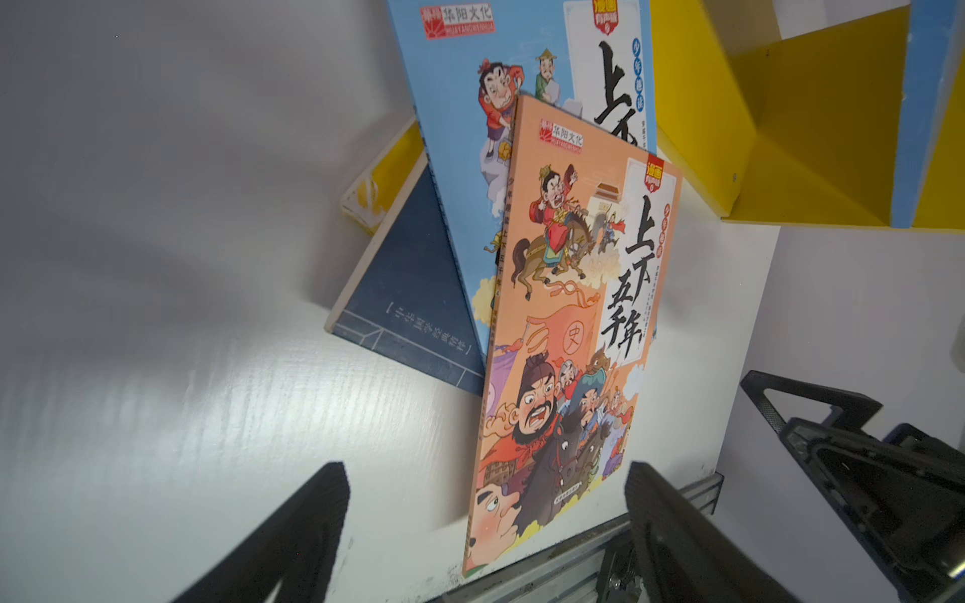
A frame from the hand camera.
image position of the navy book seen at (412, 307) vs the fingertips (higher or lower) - Higher.
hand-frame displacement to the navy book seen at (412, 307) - Left by 31 millimetres, up by 17 millimetres, forward by 63 millimetres.
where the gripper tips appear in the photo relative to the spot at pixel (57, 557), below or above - Above.
